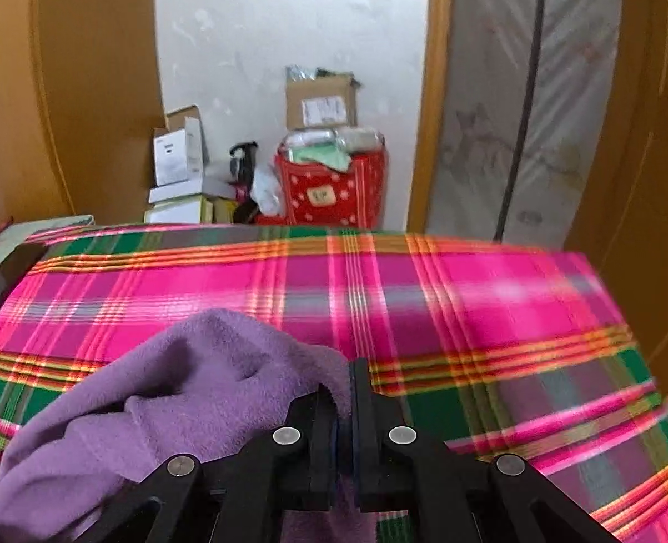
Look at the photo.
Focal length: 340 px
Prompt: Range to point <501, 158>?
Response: It's 50.4 in away.

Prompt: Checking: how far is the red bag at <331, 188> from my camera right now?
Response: Close to 36.3 in.

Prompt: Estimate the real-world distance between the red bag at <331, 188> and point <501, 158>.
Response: Around 33.0 in.

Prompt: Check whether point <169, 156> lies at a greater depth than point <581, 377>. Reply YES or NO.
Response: YES.

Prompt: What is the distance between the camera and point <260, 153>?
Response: Roughly 46.2 in from the viewpoint.

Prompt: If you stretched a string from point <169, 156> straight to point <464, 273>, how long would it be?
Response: Approximately 44.2 in.

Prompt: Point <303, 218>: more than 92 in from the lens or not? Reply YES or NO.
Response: NO.

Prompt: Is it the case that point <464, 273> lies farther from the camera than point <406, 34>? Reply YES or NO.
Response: NO.

